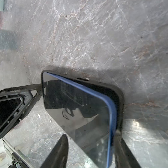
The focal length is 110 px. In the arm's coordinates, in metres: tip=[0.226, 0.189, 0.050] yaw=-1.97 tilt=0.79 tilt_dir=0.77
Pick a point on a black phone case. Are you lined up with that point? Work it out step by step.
Black phone case: pixel (119, 102)
Where the gripper would land if it went straight down: (101, 130)
Offset right in the picture ≈ 0.011 m
Offset up in the picture ≈ 0.024 m
Picture right, in the arm's axes = (cos(yaw), sin(yaw)) = (cos(-1.97), sin(-1.97)) = (-0.389, -0.921)
Picture up, in the arm's axes = (-sin(yaw), cos(yaw)) = (0.921, -0.389)
Move = offset right * picture right + offset up * picture up = 0.011 * (-0.389, -0.921) + 0.024 * (0.921, -0.389) = (0.018, -0.019) m
New position = tip + move = (0.226, 0.189) + (0.018, -0.019) = (0.244, 0.170) m
Distance to move = sqrt(0.018^2 + (-0.019)^2) = 0.026 m
Lined up (within 0.02 m)? 0.026 >= 0.02, so no
